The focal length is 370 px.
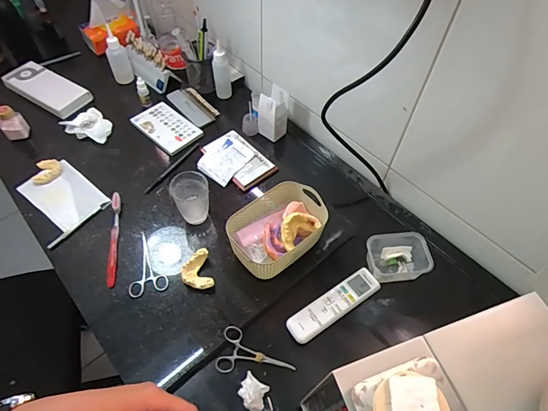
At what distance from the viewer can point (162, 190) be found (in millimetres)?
762

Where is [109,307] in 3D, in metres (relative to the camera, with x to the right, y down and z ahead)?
(-0.277, 0.172, 0.623)

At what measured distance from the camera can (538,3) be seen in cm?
43.9

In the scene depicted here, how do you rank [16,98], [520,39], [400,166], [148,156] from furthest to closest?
[16,98] > [148,156] > [400,166] > [520,39]

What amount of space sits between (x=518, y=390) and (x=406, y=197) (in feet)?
1.44

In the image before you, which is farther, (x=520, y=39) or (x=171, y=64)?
(x=171, y=64)

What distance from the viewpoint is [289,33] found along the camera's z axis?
1.00 m

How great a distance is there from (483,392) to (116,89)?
1032mm

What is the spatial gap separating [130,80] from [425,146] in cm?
75.5

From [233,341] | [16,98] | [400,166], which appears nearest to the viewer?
[233,341]

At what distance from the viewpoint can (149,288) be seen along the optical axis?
638 millimetres

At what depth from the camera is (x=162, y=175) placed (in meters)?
0.78

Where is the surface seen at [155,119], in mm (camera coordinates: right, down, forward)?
(-282, -203, 875)

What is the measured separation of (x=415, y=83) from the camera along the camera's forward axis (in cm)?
60.5

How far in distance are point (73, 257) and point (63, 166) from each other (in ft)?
0.75

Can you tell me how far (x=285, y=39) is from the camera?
3.299 feet

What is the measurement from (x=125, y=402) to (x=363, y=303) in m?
0.43

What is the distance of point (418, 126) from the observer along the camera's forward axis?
25.93 inches

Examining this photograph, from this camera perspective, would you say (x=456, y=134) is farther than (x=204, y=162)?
No

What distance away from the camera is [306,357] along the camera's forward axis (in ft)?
1.97

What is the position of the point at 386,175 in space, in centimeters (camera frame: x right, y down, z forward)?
(23.7, -6.3, 77.8)

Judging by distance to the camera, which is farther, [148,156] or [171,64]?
[171,64]

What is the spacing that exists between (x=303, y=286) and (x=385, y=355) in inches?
10.81
